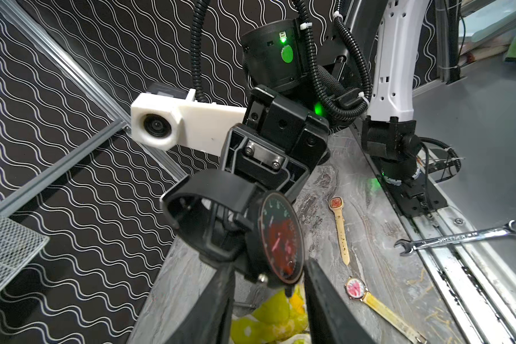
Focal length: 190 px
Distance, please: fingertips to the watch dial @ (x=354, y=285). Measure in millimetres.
Around 307 millimetres to the watch dial @ (x=354, y=285).

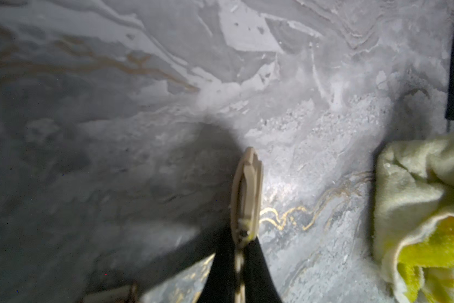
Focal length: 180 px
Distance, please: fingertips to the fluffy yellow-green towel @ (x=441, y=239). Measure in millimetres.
Around 144 millimetres to the fluffy yellow-green towel @ (x=441, y=239).

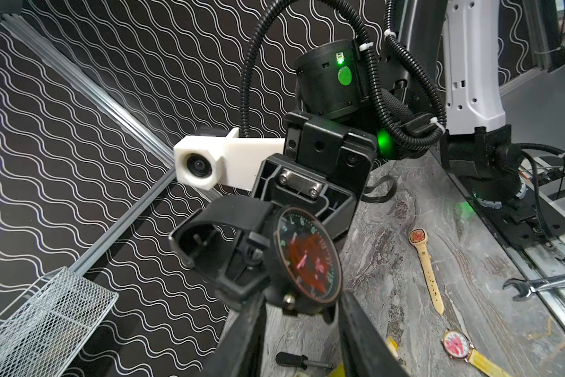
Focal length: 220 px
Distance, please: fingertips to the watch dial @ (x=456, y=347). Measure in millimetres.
Around 317 millimetres to the watch dial @ (x=456, y=347).

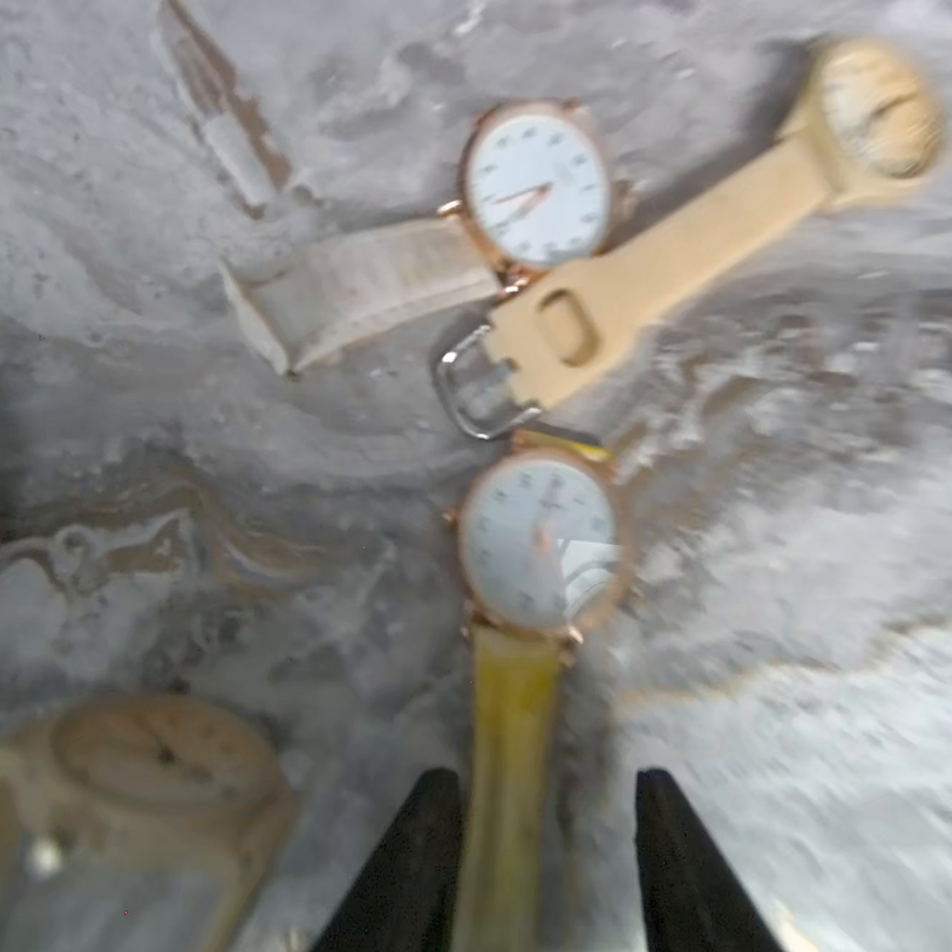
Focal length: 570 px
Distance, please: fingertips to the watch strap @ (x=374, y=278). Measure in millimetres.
Around 85 millimetres to the watch strap @ (x=374, y=278).

